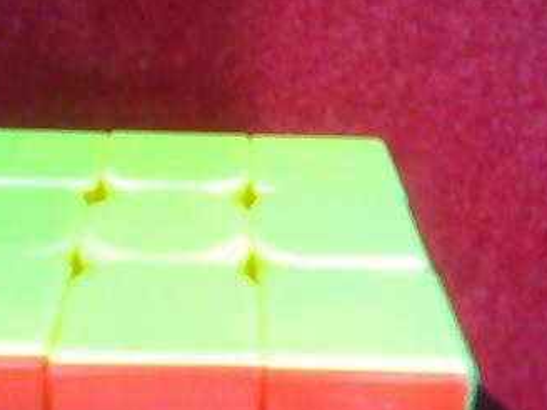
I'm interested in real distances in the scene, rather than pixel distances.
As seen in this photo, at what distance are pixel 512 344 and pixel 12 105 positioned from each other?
106 millimetres

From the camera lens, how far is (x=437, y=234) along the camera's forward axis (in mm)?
191

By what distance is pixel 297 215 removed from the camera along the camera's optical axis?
0.398 ft

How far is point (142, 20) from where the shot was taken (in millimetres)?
169

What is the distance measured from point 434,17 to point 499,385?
3.12 inches

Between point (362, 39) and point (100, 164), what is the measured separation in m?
0.059

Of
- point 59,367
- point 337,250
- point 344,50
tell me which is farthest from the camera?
point 344,50

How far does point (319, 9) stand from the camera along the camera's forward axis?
16.9 cm

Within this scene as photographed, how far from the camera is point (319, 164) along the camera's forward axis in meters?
0.137

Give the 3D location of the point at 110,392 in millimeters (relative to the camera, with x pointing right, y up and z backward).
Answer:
(-15, -17, -92)

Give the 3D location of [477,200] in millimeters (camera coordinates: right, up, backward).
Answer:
(37, 1, -188)

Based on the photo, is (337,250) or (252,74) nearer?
(337,250)

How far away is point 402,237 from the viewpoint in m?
0.118

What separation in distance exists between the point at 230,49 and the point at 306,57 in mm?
13

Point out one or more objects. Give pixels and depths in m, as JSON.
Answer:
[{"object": "cube", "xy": [164, 309], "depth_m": 0.100}]

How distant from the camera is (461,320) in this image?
0.200 m

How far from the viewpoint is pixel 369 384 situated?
0.094 m

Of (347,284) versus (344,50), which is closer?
(347,284)
